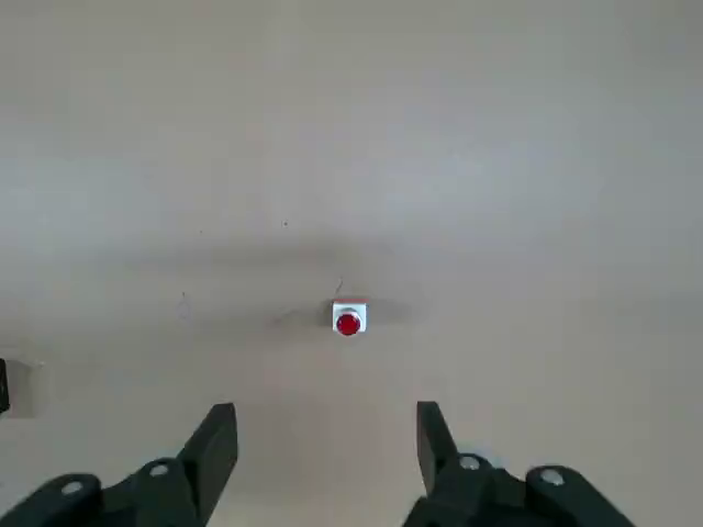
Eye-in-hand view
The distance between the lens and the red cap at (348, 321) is 448 mm.
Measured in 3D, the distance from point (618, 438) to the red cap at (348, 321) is 382 mm.
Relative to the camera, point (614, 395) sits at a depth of 523 mm.
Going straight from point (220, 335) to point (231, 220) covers 145 mm.
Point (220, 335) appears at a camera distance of 531 mm.
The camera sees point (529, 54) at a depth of 480 mm.
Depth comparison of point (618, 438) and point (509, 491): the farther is point (618, 438).
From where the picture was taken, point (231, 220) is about 514 mm away.
